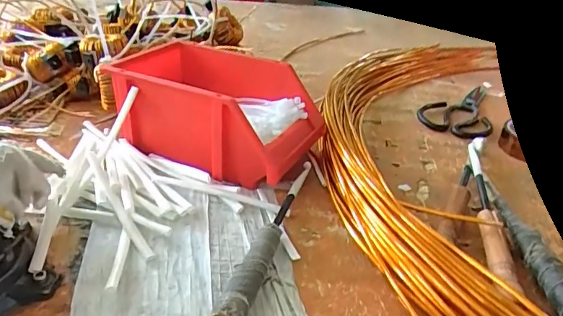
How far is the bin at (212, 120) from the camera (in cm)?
60.6
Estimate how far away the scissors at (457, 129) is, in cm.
76.4
